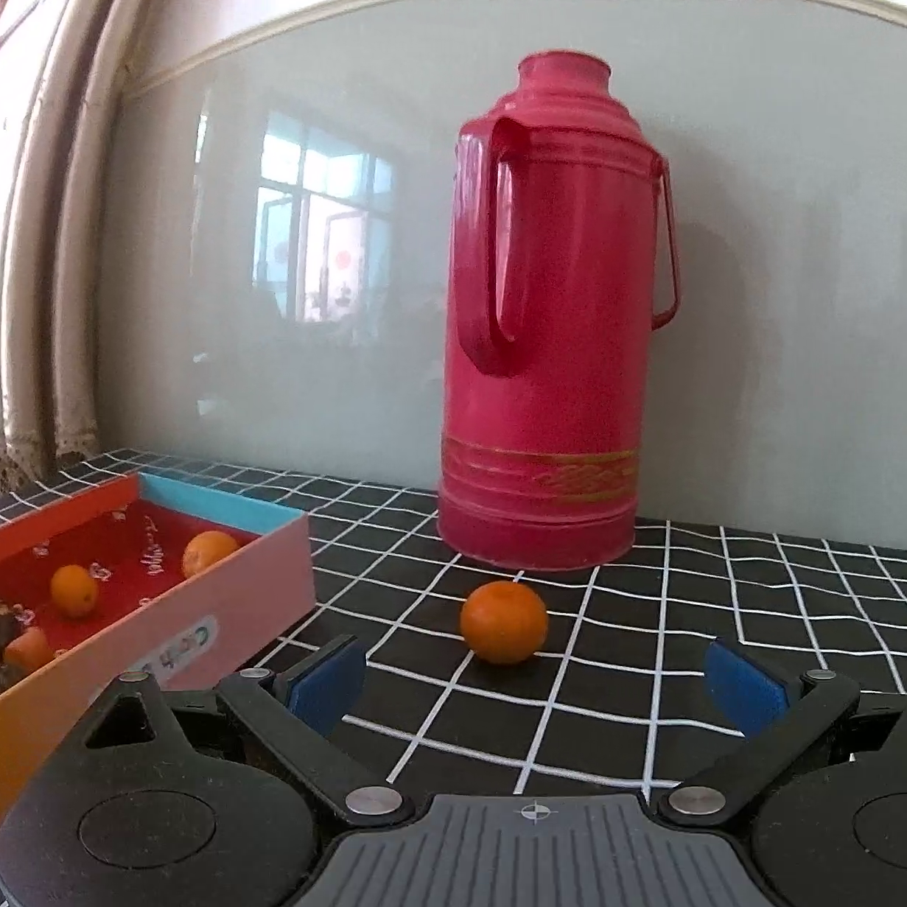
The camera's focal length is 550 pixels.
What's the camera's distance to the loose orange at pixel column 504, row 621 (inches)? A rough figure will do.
10 inches.
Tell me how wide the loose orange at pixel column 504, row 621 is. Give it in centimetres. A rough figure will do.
4 centimetres.
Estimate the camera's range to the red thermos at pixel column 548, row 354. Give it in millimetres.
320 millimetres.
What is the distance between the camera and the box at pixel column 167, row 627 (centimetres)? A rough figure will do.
18 centimetres.
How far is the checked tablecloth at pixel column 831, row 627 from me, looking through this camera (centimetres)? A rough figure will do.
30 centimetres.
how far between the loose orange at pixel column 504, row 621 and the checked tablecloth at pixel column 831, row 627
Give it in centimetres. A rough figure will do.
21 centimetres.
